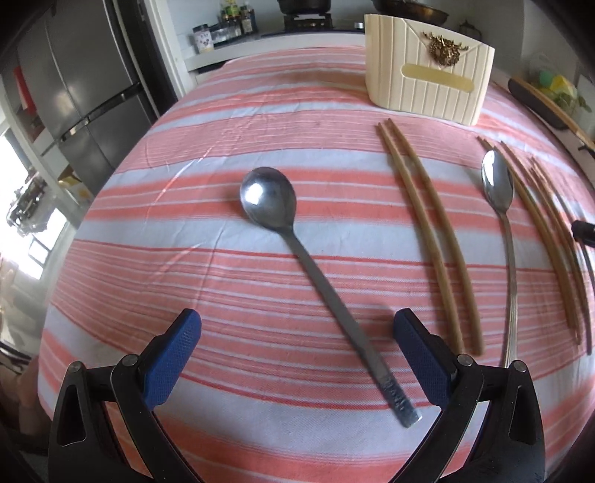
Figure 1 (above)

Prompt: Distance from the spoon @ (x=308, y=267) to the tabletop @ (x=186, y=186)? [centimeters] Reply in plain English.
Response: Estimated: 13.3 cm.

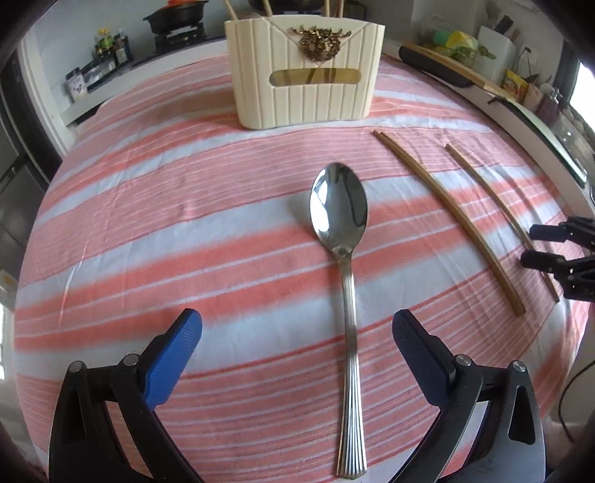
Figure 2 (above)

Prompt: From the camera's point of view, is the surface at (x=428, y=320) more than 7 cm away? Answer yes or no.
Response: Yes.

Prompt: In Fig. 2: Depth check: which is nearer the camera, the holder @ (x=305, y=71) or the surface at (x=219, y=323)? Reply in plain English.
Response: The surface at (x=219, y=323) sits closer.

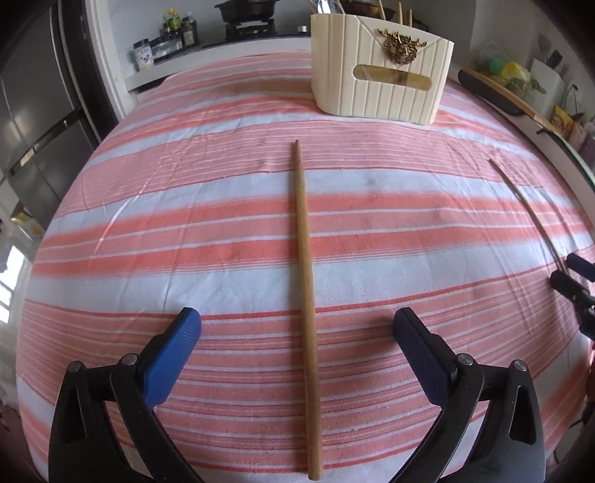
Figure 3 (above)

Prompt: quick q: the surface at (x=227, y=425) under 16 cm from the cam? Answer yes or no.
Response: Yes.

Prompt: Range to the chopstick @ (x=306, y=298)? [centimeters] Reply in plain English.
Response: Close to 11.3 cm.

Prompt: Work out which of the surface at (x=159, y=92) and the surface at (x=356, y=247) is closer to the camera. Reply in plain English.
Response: The surface at (x=356, y=247) sits closer.

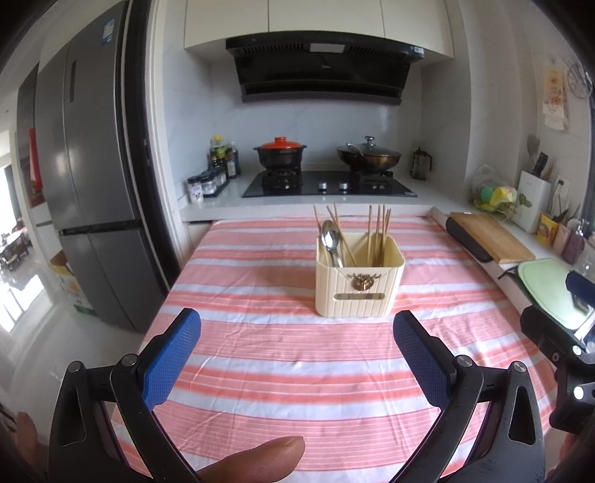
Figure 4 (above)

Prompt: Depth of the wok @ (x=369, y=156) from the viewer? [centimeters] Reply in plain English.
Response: It's about 87.5 cm away.

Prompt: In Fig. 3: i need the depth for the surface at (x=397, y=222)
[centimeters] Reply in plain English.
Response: 13.9 cm or so.

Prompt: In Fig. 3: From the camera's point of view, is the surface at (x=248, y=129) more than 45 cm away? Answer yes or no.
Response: No.

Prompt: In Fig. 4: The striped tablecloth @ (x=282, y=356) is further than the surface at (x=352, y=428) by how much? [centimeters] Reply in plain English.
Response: 11.9 cm more distance.

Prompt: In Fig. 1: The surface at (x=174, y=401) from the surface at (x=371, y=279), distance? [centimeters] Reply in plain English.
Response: My estimate is 12.8 cm.

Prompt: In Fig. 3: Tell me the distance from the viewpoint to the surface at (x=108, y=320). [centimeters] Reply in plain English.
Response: The depth is 10.1 cm.

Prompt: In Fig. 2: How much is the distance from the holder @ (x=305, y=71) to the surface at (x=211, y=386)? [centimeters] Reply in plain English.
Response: Around 25.4 cm.

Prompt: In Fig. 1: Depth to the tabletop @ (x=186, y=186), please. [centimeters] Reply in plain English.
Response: Roughly 18.1 cm.

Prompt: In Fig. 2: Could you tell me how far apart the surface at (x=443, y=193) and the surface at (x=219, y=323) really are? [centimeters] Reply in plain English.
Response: ~20.2 cm

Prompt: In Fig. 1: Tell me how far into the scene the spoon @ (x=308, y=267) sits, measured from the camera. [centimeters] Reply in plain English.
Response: Approximately 12.8 cm.

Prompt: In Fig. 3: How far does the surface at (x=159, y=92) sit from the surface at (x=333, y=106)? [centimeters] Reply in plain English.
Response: Somewhere around 40.8 cm.

